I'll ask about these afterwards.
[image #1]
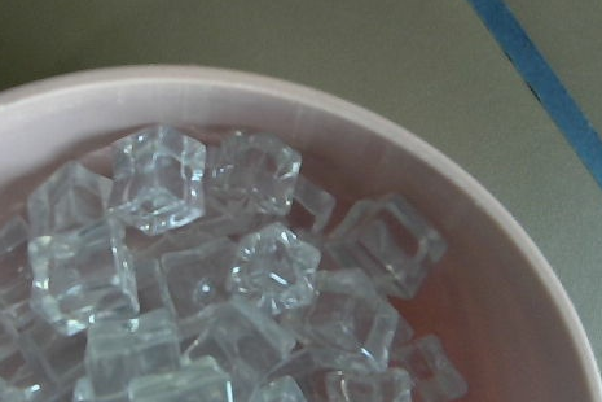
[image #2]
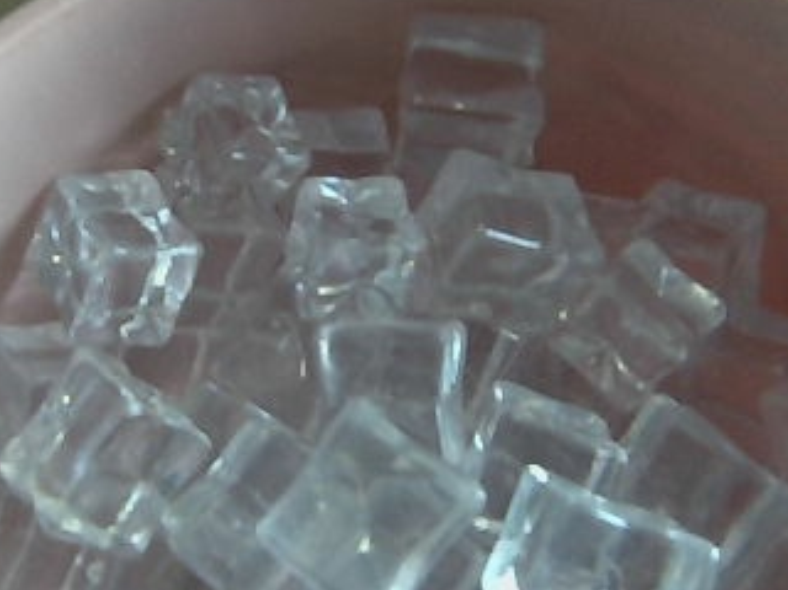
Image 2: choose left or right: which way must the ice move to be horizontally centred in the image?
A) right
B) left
A) right
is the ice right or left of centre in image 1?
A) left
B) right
A) left
